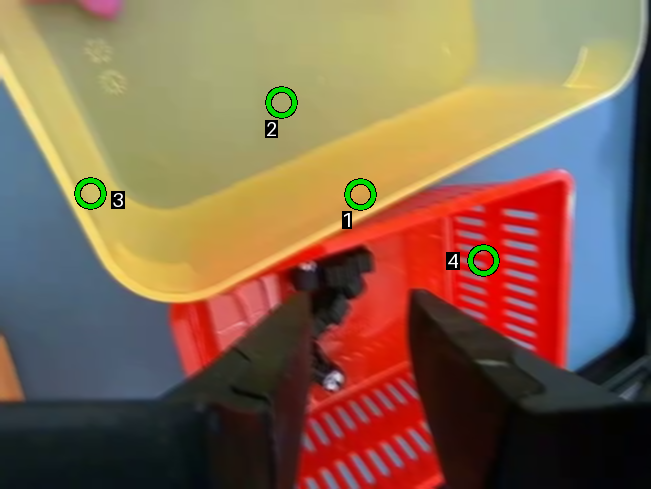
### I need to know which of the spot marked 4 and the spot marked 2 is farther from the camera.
the spot marked 4

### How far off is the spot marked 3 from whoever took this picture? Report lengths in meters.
about 0.100 m

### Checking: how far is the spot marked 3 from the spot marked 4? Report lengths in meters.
about 0.169 m

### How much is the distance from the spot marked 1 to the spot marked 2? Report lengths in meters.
about 0.061 m

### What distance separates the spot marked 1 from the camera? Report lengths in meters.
about 0.127 m

